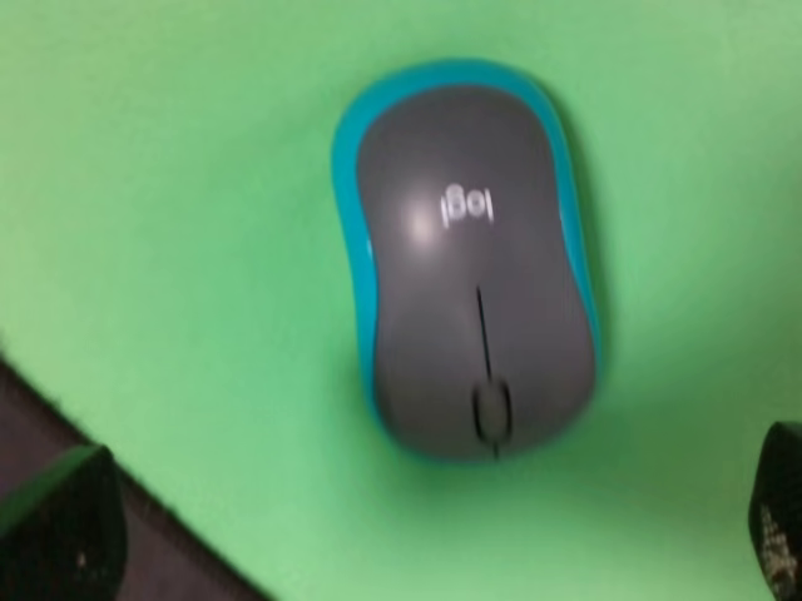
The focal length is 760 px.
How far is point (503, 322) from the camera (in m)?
0.167
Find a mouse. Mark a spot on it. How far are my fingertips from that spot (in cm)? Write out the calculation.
Where the fingertips would meet: at (429, 490), depth: about 12.4 cm
Mouse: at (478, 276), depth: about 16.4 cm
Forward = object depth - fingertip depth = 16.4 - 12.4 = 4.0 cm
Right of the fingertips: about 1.2 cm
Down from the fingertips: about -3.6 cm
Total distance = sqrt(forward^2 + right^2 + down^2) = sqrt(4.0^2 + 1.2^2 + (-3.6)^2) = 5.5 cm
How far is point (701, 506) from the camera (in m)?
0.111
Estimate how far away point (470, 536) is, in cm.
20.7
